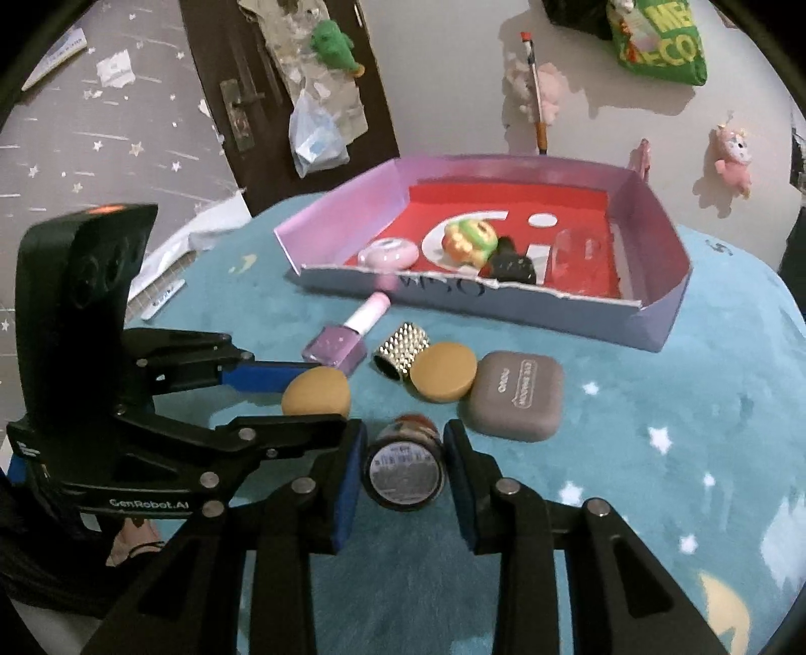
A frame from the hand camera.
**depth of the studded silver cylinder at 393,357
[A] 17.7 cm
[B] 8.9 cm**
[A]

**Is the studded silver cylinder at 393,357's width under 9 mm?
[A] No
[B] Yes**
[A]

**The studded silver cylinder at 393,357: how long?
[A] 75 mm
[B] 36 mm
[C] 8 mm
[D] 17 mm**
[B]

